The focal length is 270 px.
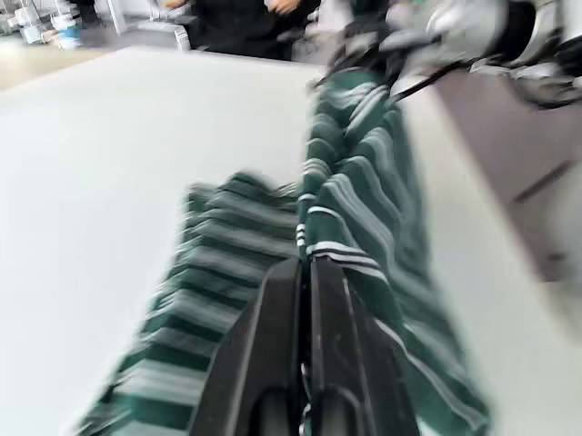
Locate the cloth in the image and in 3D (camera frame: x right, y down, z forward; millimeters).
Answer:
(363,208), at (30, -13, 127)

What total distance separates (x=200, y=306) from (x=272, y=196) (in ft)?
0.455

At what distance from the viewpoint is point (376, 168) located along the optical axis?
5.73 inches

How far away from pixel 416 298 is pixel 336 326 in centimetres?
15.0

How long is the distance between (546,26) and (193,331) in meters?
0.406

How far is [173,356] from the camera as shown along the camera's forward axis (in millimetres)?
142

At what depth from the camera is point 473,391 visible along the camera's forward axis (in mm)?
163

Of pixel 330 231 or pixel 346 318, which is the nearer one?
pixel 346 318

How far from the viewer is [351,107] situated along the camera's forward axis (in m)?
0.174

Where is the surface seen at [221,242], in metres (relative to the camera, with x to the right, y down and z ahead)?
(-0.059, 0.004, 0.212)

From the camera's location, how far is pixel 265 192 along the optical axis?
10.81 inches

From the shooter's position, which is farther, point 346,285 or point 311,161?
point 311,161

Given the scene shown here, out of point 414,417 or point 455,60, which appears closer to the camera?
point 414,417

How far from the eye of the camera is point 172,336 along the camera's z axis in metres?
0.149

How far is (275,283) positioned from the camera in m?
0.072

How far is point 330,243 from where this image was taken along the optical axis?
0.096 meters

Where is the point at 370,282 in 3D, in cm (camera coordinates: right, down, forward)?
(2.5, 1.6, 9.4)

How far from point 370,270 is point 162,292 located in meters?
0.148
